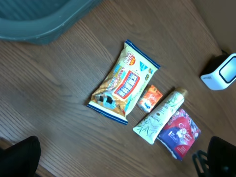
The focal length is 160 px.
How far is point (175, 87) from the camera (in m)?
0.56
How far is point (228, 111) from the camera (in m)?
0.68
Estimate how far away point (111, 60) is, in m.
0.47
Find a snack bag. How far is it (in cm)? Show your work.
Location: (123, 80)
Opposite edges: (105, 116), (142, 52)
Size in the image = √((142 - 105)² + (116 - 52)²) = 74 px
True size ≈ 21.7 cm
Depth = focal length · true size / size in the image = 160 · 21.7 / 74 = 46.9 cm
